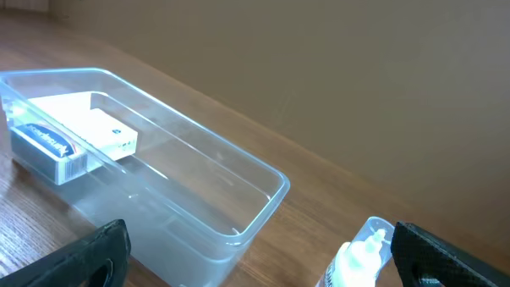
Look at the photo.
Operator: what correction lines the end effector up with the white bottle? horizontal and vertical
Answer in cm. Just the number. Use signs: + is right and up.
Robot: [+7.7, -11.0]
Operator: How far must you still advance to be level with the white bottle? Answer in cm. Just the number.
Robot: 8.8
